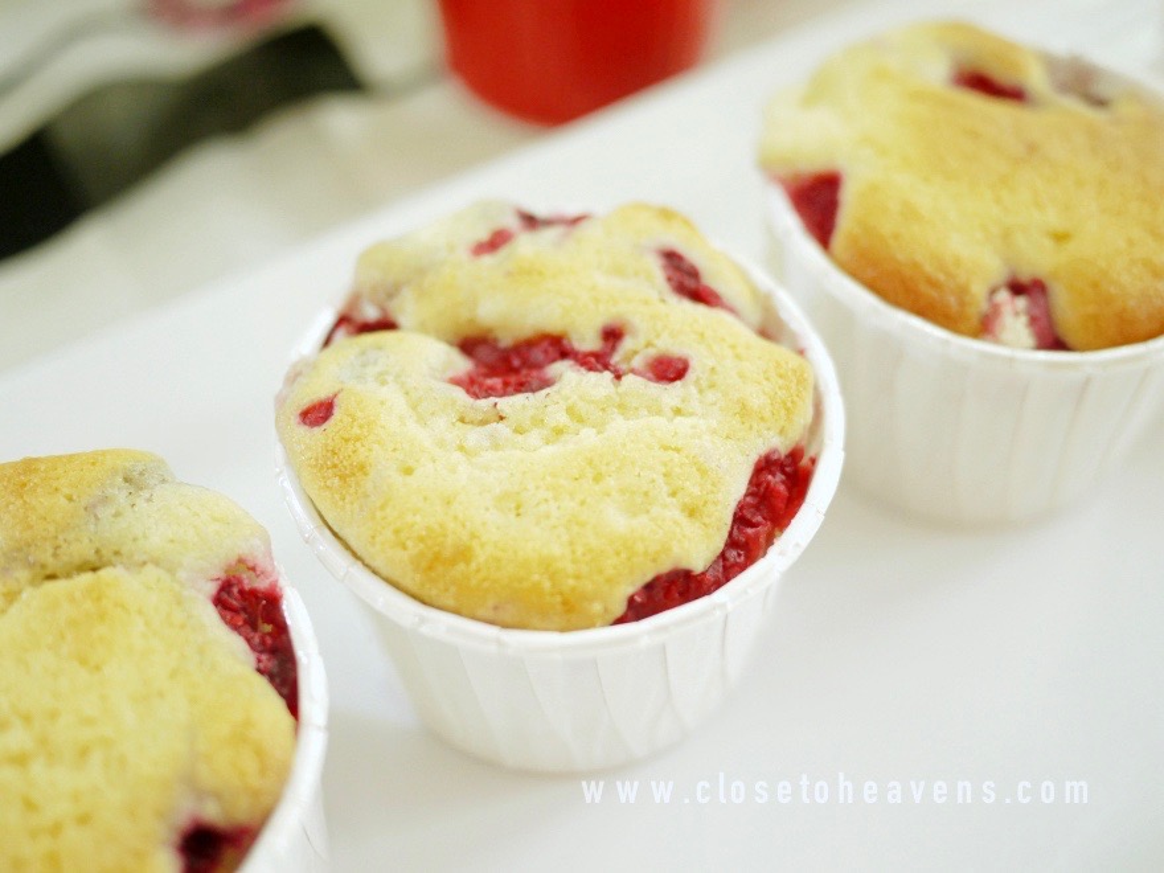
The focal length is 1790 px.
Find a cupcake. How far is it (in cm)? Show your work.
Position in the image: (558, 468)
Edges: (558, 214), (562, 766)
Apparent span = sqrt((562 - 558)^2 + (766 - 214)^2) = 552 px
Actual span: about 6.0 cm
Distance = focal length * actual span / apparent span = 1790 * 6.0 / 552 = 19.5 cm
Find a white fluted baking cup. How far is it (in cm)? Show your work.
Position in the image: (586, 665)
Edges: (415, 701), (832, 495)
Apparent span = sqrt((832 - 415)^2 + (701 - 495)^2) = 465 px
Actual span: about 5.0 cm
Distance = focal length * actual span / apparent span = 1790 * 5.0 / 465 = 19.2 cm
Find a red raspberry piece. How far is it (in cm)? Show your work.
Position in the image: (741, 541)
Edges: (614, 623), (812, 459)
Apparent span = sqrt((812 - 614)^2 + (623 - 459)^2) = 257 px
Actual span: about 2.8 cm
Distance = focal length * actual span / apparent span = 1790 * 2.8 / 257 = 19.5 cm
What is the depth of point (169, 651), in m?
0.175
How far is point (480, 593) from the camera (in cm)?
18.2
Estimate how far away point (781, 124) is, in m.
0.234
